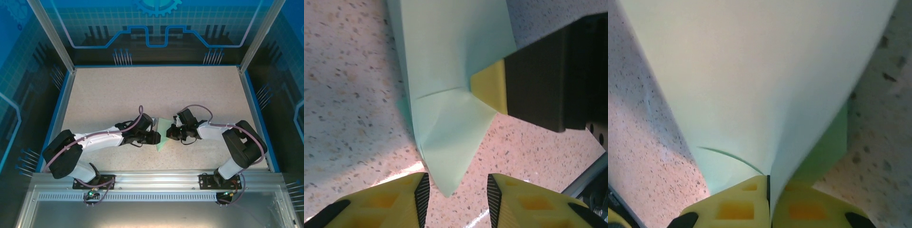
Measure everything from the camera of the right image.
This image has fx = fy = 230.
hand lateral shift for the paper @ (754, 47): 7 millimeters left
Vertical fingertip aim correction toward the paper @ (754, 47) (wrist cam): up
